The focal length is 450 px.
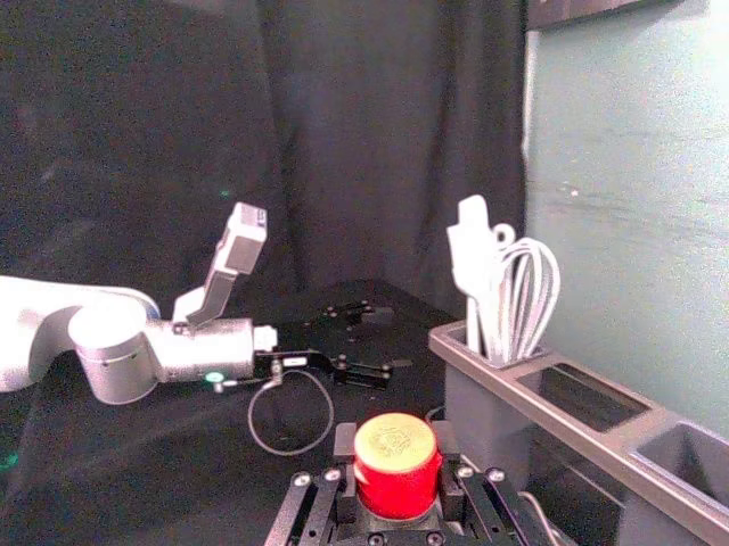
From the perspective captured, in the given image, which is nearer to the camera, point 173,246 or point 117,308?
point 117,308

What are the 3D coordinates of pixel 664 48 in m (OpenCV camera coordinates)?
(0.449, -0.338, 0.664)

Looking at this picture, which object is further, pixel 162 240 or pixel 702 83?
pixel 162 240

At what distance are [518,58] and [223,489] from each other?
84.9 centimetres

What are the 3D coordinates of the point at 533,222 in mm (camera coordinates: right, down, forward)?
(356, -109, 938)

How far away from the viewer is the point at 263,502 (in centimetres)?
40.0

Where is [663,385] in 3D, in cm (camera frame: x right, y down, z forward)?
(51.8, 19.2, 76.7)

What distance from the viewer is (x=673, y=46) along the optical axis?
65.3 cm

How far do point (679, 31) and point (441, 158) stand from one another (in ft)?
1.34

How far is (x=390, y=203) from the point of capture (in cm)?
90.3

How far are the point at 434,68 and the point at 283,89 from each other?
0.937 ft

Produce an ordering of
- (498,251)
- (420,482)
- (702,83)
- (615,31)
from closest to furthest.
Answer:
(420,482), (498,251), (702,83), (615,31)

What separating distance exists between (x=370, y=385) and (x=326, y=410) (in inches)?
4.75

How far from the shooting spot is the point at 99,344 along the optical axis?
36.3cm

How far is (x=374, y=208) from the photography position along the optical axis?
0.90 meters

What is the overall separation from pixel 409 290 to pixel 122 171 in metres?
0.60

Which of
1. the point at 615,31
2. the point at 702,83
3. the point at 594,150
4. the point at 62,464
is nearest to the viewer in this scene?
the point at 62,464

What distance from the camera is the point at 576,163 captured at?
32.46 inches

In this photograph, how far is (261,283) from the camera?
0.86 m

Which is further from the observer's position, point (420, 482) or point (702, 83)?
point (702, 83)

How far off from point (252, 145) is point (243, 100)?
0.07 meters

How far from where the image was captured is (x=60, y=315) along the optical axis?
393 millimetres

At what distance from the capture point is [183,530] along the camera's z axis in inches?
14.80
